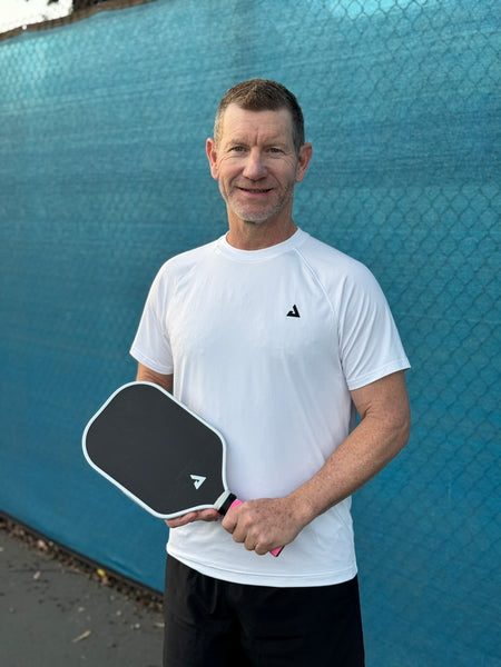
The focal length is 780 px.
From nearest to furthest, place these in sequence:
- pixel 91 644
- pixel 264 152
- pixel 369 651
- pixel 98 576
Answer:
pixel 264 152, pixel 369 651, pixel 91 644, pixel 98 576

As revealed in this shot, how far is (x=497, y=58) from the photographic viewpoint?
2141 mm

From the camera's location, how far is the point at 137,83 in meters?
3.16

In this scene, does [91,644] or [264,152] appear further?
[91,644]

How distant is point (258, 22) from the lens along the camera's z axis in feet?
8.84

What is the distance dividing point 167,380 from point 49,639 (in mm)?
1752

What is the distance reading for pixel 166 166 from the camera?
3.09 metres

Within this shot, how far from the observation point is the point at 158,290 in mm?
1916

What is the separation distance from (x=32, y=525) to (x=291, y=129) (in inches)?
121

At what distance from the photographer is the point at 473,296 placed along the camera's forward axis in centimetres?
226

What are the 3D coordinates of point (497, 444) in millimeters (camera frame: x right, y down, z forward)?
(716, 322, 2256)

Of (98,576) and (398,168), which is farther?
(98,576)

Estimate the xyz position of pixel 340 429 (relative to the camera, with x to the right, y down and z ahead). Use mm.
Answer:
(200, 215, 1730)

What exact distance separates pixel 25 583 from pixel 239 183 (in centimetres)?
270

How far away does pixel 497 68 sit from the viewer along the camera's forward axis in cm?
214

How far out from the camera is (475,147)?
220 cm

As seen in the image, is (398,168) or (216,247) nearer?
(216,247)

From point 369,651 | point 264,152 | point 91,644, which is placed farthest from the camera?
point 91,644

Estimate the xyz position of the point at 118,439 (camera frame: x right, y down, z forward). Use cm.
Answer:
(-32, 26, 188)

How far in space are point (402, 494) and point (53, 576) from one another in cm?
203

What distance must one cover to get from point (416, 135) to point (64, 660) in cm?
237

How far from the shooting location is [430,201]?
2.31 m

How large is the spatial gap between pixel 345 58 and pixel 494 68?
0.51 metres
